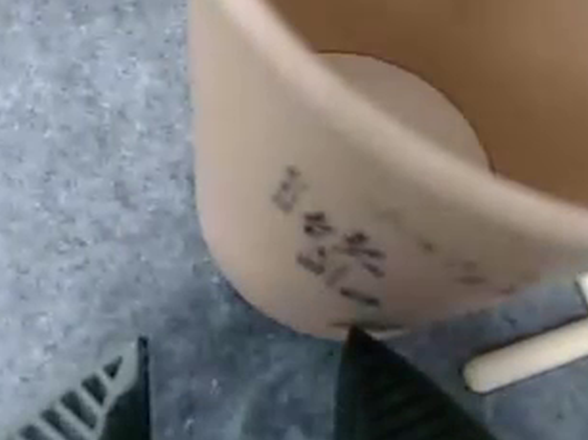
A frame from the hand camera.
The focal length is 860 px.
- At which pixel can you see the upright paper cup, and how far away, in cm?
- 387,134, 5.2 centimetres
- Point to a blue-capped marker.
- I'd need a view that shows the blue-capped marker, and this one doesn't.
